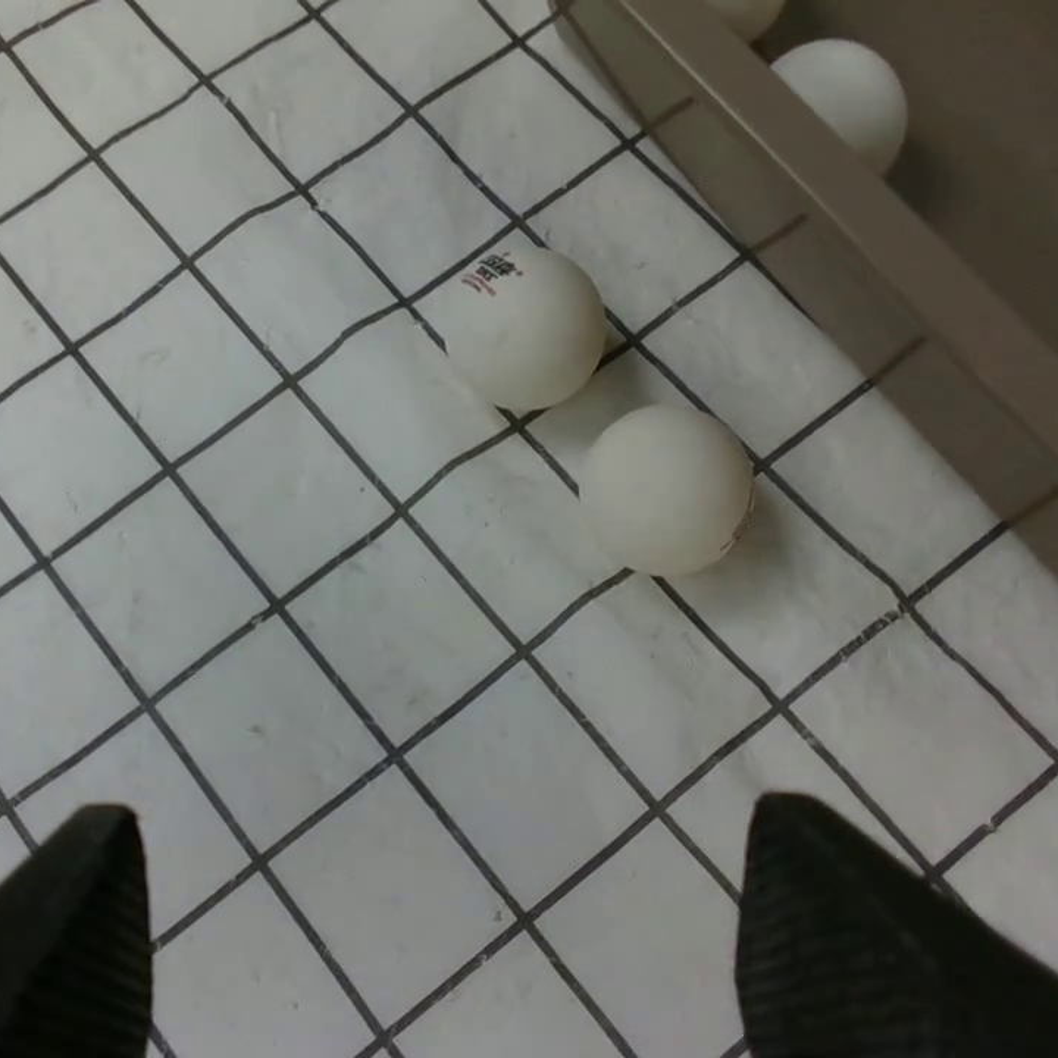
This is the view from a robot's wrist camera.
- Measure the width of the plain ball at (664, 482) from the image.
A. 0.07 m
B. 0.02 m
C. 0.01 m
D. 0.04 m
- D. 0.04 m
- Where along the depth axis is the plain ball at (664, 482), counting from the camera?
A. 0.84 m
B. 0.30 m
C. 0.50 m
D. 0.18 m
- B. 0.30 m
